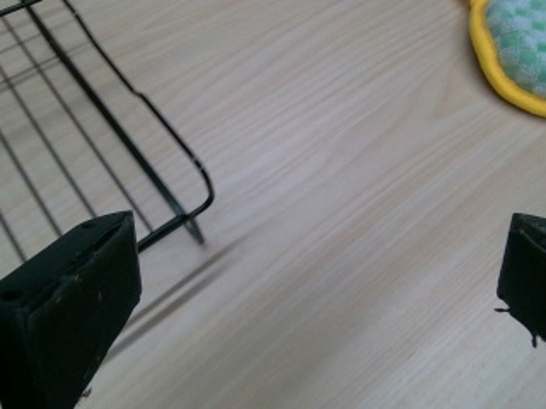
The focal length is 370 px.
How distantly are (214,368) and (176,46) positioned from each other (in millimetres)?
222

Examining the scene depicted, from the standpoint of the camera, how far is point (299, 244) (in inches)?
8.42

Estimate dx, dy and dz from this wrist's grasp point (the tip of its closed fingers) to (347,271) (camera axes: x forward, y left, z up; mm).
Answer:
(94, -29, -30)

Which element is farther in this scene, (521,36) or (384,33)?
(384,33)

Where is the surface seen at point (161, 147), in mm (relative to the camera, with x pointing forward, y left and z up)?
(239, 71, 37)

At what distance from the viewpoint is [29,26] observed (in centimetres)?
28.1

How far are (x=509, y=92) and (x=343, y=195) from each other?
14.0cm

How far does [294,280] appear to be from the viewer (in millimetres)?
205

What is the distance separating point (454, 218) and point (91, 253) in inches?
8.15

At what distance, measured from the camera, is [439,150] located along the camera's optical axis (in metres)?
0.239

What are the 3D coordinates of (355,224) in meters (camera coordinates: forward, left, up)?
(0.219, -0.049, -0.012)

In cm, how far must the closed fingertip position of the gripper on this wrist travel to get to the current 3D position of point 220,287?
10.6

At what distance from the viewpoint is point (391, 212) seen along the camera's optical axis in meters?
0.222

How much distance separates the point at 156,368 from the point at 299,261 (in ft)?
0.302

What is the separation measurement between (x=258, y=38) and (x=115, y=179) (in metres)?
0.149

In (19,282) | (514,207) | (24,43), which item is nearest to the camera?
(19,282)

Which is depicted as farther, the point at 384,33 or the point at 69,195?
the point at 384,33

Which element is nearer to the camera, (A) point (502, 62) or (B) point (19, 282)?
(B) point (19, 282)

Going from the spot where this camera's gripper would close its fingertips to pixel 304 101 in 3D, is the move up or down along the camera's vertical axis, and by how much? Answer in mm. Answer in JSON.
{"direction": "up", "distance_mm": 79}

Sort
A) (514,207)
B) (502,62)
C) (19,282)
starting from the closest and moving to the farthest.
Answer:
(19,282), (514,207), (502,62)

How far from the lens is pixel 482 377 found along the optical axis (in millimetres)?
184

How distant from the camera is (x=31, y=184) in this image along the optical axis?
0.747 feet

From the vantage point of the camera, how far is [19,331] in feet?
0.181

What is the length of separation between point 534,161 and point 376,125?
0.106 metres

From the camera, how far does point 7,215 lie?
21.9 centimetres

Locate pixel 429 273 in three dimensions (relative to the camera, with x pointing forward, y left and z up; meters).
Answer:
(0.207, -0.089, -0.039)

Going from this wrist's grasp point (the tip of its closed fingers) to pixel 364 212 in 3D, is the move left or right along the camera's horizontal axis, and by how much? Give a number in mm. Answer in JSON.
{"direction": "right", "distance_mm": 42}
